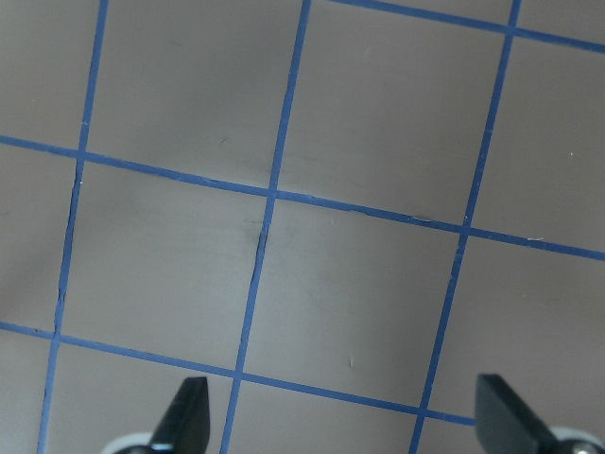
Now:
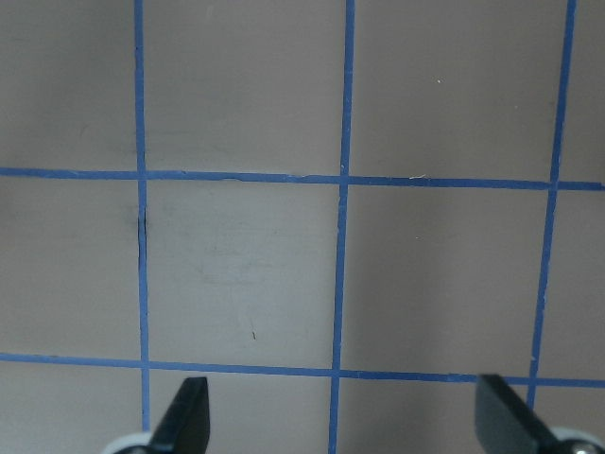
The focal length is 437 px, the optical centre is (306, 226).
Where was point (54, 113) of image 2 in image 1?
[198, 121]
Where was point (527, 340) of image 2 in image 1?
out of view
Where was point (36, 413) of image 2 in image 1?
[118, 406]
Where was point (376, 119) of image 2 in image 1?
[506, 179]
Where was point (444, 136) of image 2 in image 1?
[567, 205]
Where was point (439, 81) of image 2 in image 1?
[571, 154]
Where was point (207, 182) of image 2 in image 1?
[333, 210]
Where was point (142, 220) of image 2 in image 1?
[263, 236]
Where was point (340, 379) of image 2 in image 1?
[425, 419]
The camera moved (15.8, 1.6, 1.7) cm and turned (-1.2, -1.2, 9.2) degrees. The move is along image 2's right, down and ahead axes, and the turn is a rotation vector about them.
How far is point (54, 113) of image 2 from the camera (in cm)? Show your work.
Match in image 1: (198, 121)
Lens distortion: small
Corrected for the turn = (198, 121) rotated by (1.2, 1.2, -9.2) degrees = (191, 130)
Shift in x = 191 − 54 = 137 px
Pixels from centre = 191 − 306 = -115 px
Depth = (focal length × move right − pixels from centre × move ahead) / shift = (437 × 15.8 − (-115) × 1.7) / 137 = (6904.6 − (-195.5)) / 137 = 7100.1 / 137 = 51.8 cm
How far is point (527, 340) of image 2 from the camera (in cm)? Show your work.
Match in image 1: out of view, so can't triangulate
Estimated depth ≈ 52.6 cm
